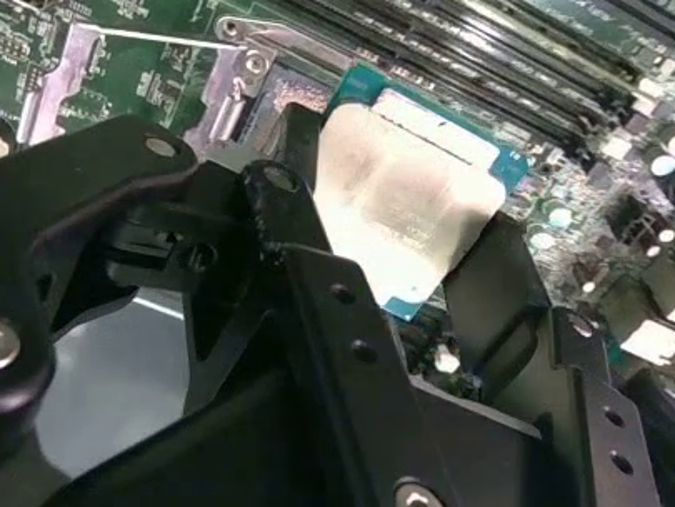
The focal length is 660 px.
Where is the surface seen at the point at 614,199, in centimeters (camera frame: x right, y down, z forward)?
(10.9, -2.1, 25.5)

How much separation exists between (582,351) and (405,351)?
0.184 meters

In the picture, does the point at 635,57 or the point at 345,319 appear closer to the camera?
the point at 345,319

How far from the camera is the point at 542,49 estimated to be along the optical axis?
220mm

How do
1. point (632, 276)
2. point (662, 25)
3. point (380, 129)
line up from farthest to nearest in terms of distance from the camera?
point (632, 276)
point (662, 25)
point (380, 129)

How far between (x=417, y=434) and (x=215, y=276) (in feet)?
0.163

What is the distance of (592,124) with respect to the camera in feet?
0.751

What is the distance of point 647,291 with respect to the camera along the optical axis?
27.0cm

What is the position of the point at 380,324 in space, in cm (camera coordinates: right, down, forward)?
(0.6, 0.9, 8.8)

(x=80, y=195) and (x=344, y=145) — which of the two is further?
(x=344, y=145)

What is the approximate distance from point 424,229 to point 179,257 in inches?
2.50

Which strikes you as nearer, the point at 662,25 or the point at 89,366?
the point at 662,25

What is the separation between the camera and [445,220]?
0.492ft

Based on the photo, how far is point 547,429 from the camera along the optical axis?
9.8 centimetres

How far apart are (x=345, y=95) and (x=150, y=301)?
0.175 m

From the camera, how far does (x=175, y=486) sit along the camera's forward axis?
0.213 ft

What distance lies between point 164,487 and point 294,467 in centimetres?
1.5

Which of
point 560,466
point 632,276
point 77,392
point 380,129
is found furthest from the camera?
point 632,276

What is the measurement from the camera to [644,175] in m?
0.249

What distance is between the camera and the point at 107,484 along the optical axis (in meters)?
0.063

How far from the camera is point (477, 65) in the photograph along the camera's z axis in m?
0.224

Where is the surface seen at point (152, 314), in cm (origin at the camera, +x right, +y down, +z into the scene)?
(-7.7, 2.5, 27.9)
